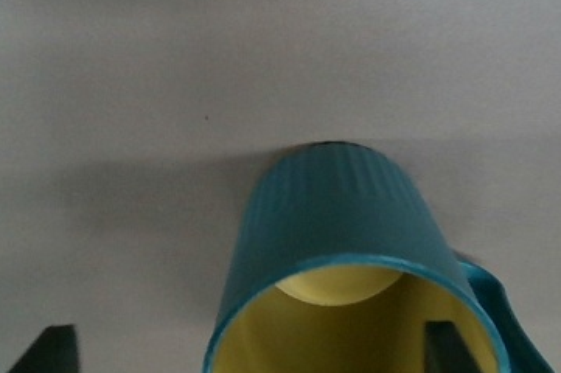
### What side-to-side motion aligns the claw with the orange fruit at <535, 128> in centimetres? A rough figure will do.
not in frame

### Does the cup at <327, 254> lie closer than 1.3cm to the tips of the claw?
no

